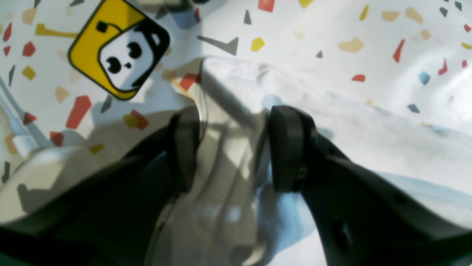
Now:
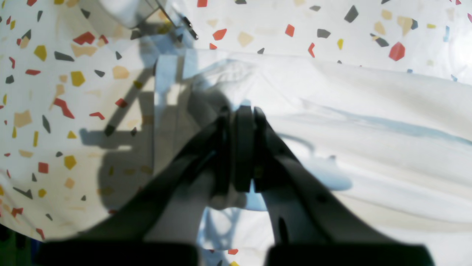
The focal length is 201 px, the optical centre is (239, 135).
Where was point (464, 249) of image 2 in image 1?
out of view
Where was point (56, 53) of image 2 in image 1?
out of view
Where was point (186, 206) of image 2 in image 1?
on the gripper
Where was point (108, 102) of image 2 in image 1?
out of view
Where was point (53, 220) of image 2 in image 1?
out of view
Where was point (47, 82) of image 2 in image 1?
out of view
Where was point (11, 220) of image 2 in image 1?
out of view
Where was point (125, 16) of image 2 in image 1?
out of view
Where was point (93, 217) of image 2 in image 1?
out of view
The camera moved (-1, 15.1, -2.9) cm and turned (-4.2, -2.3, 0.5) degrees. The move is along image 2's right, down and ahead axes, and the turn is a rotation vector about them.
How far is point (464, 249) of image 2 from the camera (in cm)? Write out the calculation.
Match in image 1: out of view, so can't triangulate
Estimated depth ~ 18.4 cm
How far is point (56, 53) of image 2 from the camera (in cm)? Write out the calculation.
Match in image 1: out of view, so can't triangulate
Estimated depth ~ 16.3 cm
